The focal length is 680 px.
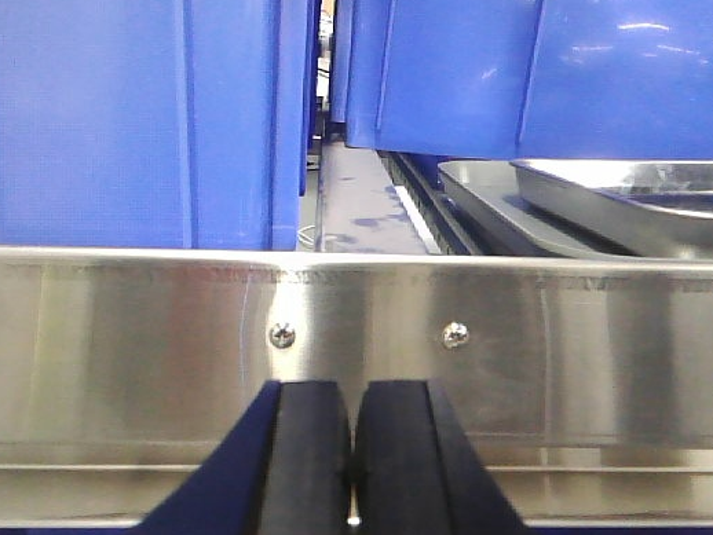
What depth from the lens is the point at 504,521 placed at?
0.078 metres

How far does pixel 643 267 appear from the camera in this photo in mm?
230

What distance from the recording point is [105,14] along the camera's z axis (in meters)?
0.215

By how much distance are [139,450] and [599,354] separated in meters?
0.158

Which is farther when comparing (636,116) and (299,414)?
(636,116)

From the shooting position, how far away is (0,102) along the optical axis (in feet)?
0.729

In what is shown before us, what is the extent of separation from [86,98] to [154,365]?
9.2 cm

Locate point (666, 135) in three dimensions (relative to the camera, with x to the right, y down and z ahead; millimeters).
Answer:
(226, -97, 499)

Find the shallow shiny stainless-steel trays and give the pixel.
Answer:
(636,200)

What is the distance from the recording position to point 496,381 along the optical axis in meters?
0.235

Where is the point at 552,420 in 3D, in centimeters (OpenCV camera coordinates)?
(6.7, 5.2, 23.8)

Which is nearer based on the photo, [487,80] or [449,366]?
[449,366]

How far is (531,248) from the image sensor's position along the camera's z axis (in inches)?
11.30

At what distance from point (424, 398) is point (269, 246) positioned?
0.152 metres

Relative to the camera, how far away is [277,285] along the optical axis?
8.91 inches

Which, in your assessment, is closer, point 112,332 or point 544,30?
point 112,332

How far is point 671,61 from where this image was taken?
1.571ft

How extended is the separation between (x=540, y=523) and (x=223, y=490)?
7.45 inches
